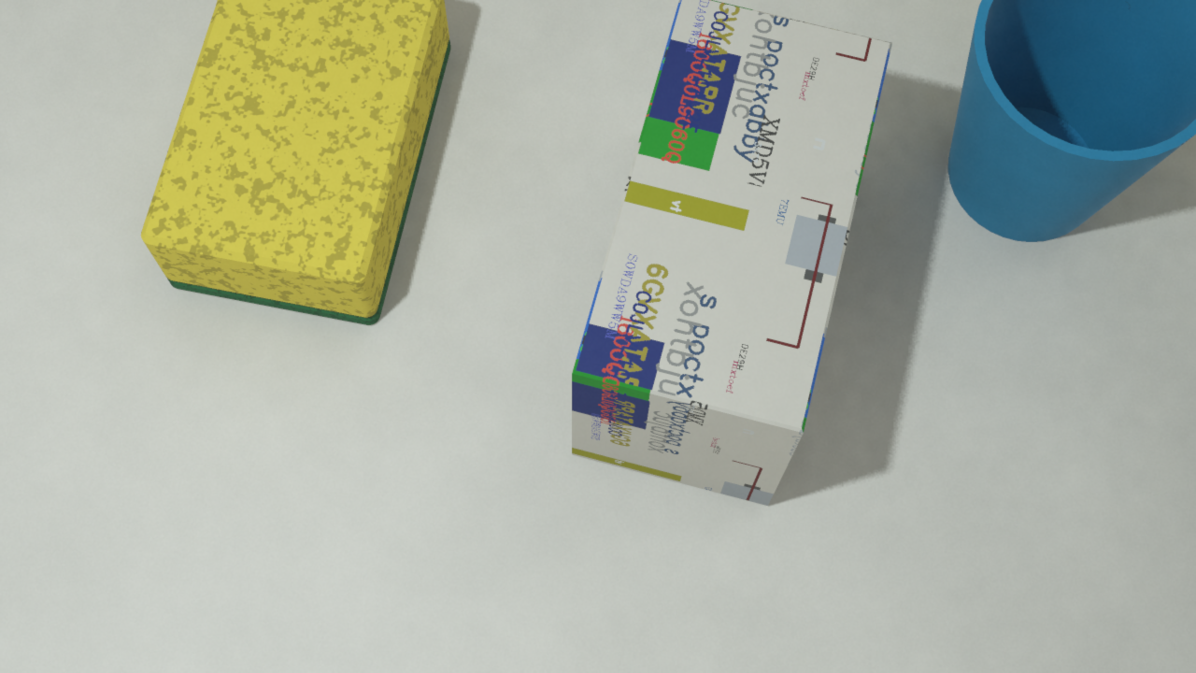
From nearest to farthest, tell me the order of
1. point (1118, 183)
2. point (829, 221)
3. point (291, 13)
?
point (829, 221)
point (1118, 183)
point (291, 13)

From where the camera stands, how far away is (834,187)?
1.382ft

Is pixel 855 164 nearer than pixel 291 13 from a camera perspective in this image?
Yes

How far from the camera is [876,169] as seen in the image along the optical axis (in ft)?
1.675

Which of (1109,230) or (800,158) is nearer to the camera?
(800,158)

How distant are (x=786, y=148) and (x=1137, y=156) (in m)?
0.097

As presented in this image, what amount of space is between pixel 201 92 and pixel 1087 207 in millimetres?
272

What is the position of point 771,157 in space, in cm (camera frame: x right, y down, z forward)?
(4.8, -4.9, 42.4)

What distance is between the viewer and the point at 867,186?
0.508m

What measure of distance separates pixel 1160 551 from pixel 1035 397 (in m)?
0.059

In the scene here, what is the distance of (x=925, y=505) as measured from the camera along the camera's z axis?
1.545ft

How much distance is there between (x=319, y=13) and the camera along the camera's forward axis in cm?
48.4

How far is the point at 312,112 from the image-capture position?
0.472 metres

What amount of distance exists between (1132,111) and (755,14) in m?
0.131

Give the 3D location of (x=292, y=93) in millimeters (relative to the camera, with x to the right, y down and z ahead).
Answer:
(-94, -75, 474)

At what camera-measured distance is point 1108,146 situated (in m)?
0.498

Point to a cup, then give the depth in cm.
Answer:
(1074, 97), 50.3 cm

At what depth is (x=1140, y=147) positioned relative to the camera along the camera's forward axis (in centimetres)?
47.5
